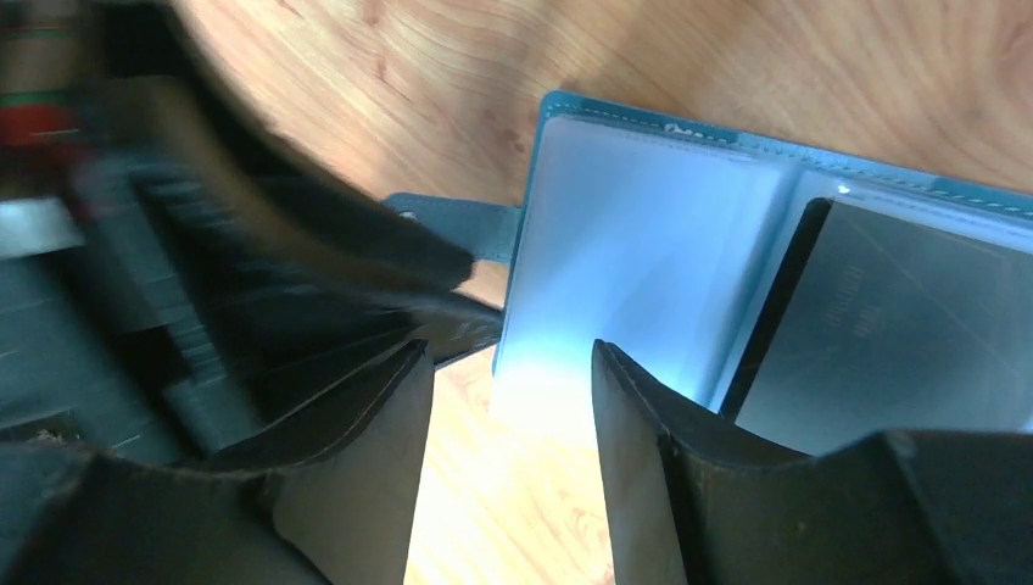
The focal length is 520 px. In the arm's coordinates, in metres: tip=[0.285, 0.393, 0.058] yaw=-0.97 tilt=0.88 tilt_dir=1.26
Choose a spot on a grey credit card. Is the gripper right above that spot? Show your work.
Grey credit card: pixel (898, 346)
Where the gripper would land: (534, 333)
Gap right in the picture ≈ 0.093 m
Gap up in the picture ≈ 0.012 m (as if seen from straight overhead; perspective puts the point's pixel below the landing spot)
Picture right, in the arm's axes = (cos(yaw), sin(yaw)) = (cos(-0.97), sin(-0.97)) = (0.565, -0.825)
Picture up, in the arm's axes = (-sin(yaw), cos(yaw)) = (0.825, 0.565)
Move = gap right × picture right + gap up × picture up = 0.093 × (0.565, -0.825) + 0.012 × (0.825, 0.565) = (0.062, -0.070) m
New position = tip + move = (0.285, 0.393) + (0.062, -0.070) = (0.347, 0.323) m
Length of the move = √(0.062² + (-0.070)²) = 0.094 m
Lined up (within 0.02 m)? 0.094 ≥ 0.02, so no
